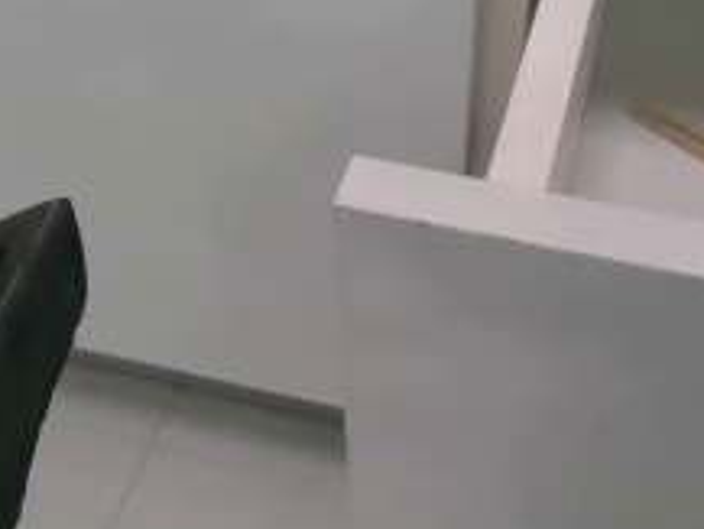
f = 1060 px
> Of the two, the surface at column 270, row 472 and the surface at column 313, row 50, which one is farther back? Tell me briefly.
Looks like the surface at column 270, row 472.
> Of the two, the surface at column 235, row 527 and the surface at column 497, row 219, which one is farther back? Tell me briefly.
Looks like the surface at column 235, row 527.
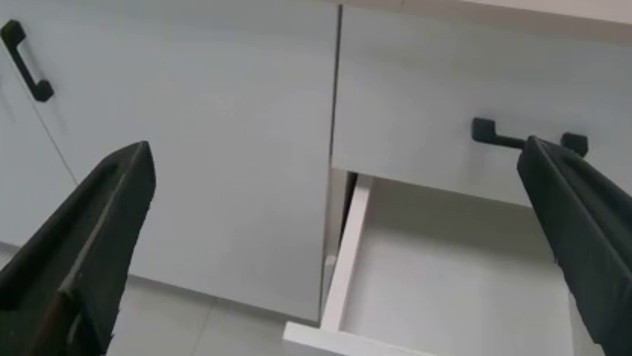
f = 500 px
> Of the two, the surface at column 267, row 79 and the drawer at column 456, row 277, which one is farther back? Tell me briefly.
Looks like the drawer at column 456, row 277.
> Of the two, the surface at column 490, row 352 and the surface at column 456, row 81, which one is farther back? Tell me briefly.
Looks like the surface at column 490, row 352.
